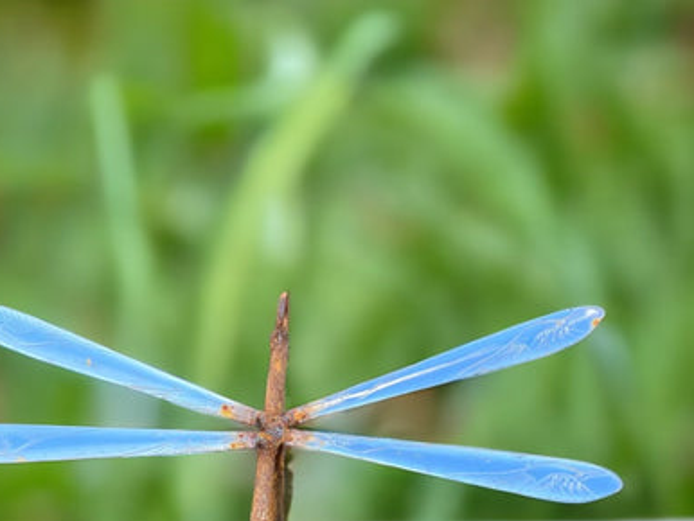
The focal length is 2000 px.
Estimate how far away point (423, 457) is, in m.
0.889
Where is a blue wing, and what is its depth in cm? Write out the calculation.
Location: (473, 466)
Edges: (290, 437), (617, 487)
Span in pixels = sqrt((617 - 290)^2 + (487 - 437)^2) = 331 px
Real span: about 14.6 cm
Depth = focal length * real span / span in pixels = 2000 * 14.6 / 331 = 88.2 cm
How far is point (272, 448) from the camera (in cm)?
88.5
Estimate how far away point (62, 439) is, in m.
0.905
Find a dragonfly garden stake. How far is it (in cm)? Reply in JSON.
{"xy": [274, 455], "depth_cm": 88.6}
